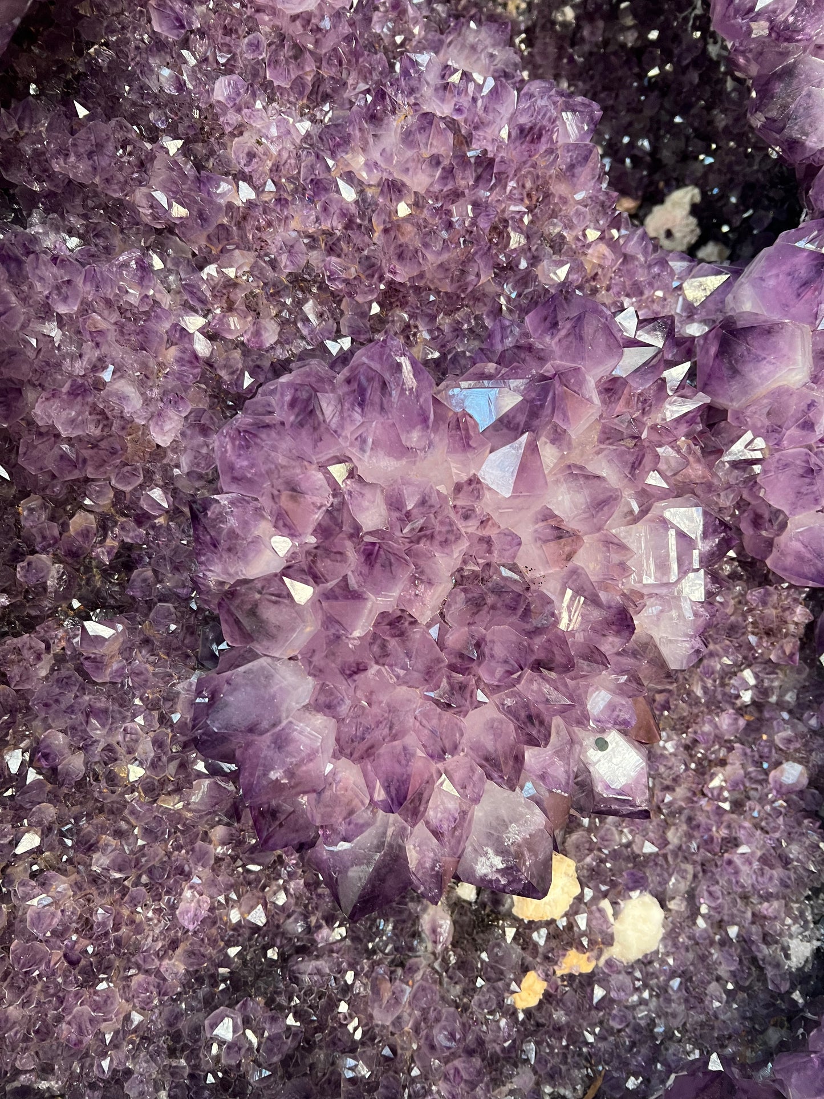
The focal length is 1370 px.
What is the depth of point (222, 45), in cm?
45.0
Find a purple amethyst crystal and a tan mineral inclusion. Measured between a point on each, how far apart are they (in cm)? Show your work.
Purple amethyst crystal: at (453, 597), depth: about 40.9 cm
Tan mineral inclusion: at (555, 893), depth: about 48.3 cm
Difference in the image plane: about 11.4 cm
Depth difference = 48.3 - 40.9 = 7.4 cm
Total distance = sqrt(difference in the image plane^2 + depth difference^2) = sqrt(11.4^2 + 7.4^2) = 13.6 cm
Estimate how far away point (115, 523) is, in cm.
45.7
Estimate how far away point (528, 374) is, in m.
0.423
